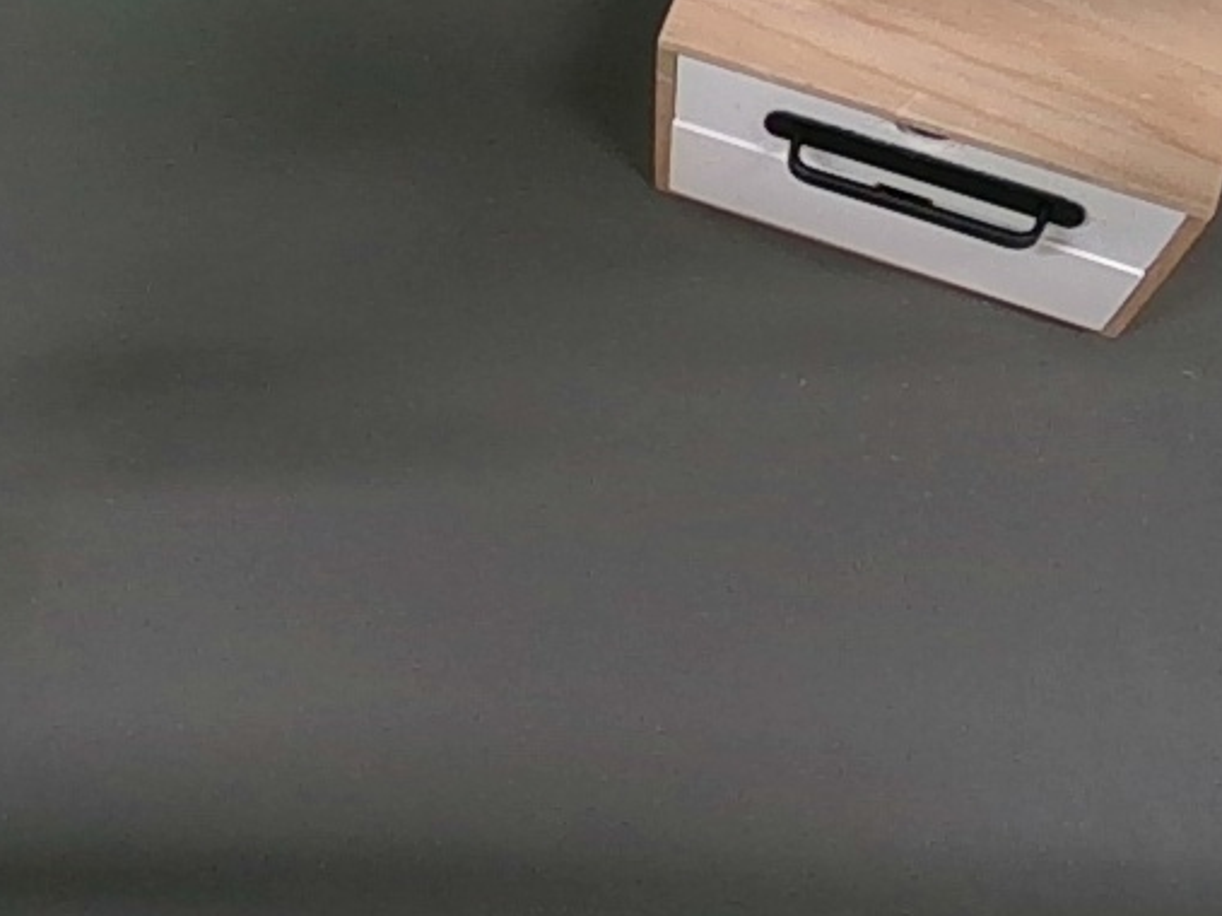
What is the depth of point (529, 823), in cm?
100.5
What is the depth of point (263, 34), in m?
1.217
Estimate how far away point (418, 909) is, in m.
0.989
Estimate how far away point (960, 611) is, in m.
1.037
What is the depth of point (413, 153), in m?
1.175
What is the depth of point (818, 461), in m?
1.079
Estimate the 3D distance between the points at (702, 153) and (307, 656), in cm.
43.2
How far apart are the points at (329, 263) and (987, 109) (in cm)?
47.9
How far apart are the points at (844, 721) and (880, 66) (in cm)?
41.8
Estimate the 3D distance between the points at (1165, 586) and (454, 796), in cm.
48.6
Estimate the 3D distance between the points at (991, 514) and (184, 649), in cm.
55.0
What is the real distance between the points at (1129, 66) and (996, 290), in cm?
19.7
